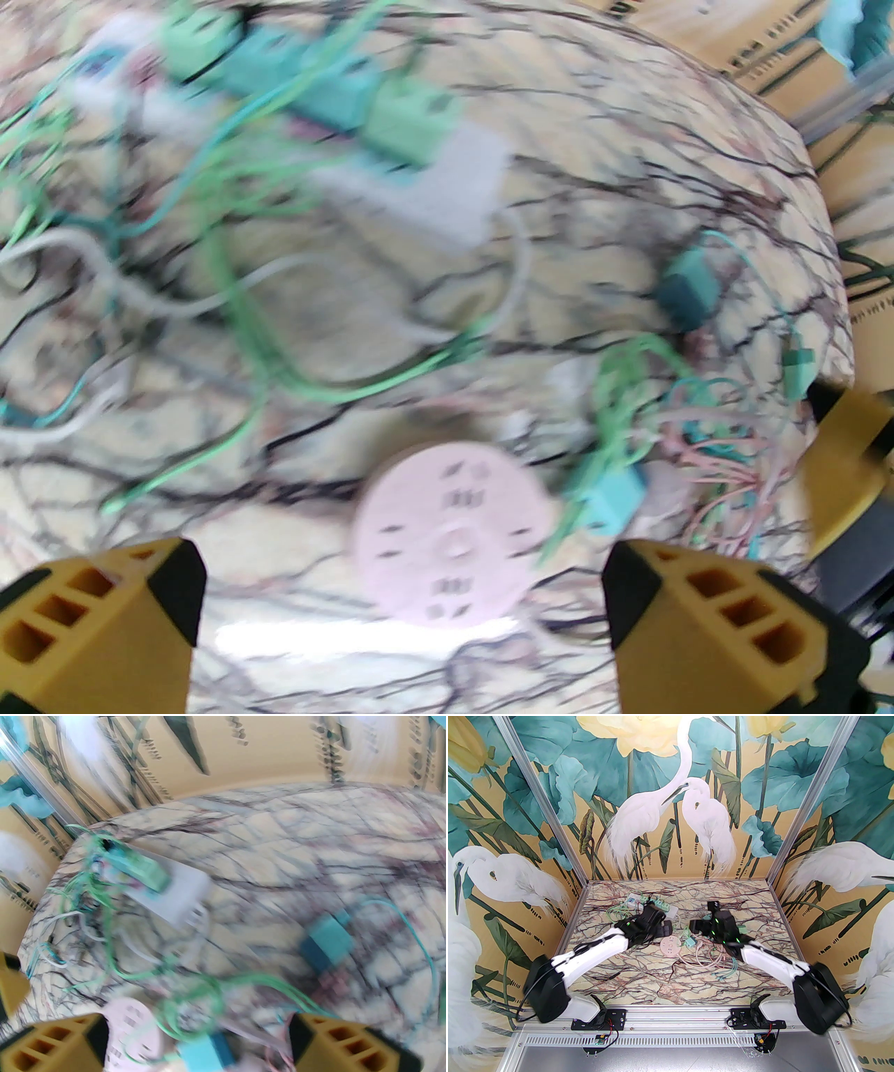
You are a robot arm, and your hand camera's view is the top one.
[INFO] spatial distance the socket at (453, 538) to the spot at (735, 532): 26.7 cm
[INFO] lens-to-darker teal plug at (687, 290) distance: 27.1 cm
[INFO] the socket at (453, 538) observed depth: 20.8 cm
